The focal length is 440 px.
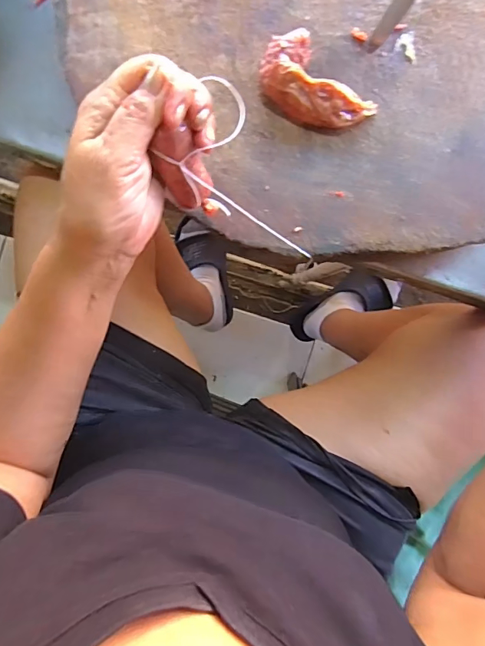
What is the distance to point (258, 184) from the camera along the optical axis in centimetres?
34.6

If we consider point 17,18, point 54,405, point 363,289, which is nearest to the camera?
point 54,405

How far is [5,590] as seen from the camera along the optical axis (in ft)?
0.654

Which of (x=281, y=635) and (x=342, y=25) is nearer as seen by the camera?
(x=281, y=635)

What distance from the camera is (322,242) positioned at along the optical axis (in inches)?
13.75

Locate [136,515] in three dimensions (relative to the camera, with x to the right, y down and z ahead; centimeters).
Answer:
(-5.9, 10.8, 24.9)

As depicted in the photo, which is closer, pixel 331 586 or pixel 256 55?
pixel 331 586

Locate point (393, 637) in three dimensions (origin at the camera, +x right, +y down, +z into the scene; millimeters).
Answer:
(81, 168, 237)

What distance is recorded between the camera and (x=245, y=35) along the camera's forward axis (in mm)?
344

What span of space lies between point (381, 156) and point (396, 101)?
0.046 m

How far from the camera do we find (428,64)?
0.353 metres

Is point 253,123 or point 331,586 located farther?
point 253,123

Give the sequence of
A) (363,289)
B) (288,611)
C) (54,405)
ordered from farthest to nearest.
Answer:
(363,289)
(54,405)
(288,611)

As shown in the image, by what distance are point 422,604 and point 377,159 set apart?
1.159ft

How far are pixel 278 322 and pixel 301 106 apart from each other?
75.2 centimetres

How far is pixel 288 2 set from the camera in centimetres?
34.6

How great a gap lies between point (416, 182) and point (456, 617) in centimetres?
32.5

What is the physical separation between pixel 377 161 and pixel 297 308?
748 mm

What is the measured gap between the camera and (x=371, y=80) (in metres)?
0.350

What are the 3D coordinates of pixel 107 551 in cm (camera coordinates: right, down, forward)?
(-6.9, 11.8, 22.9)

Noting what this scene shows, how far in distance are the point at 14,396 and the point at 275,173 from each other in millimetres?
251

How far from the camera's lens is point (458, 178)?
0.358m

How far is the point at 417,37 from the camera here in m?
0.352
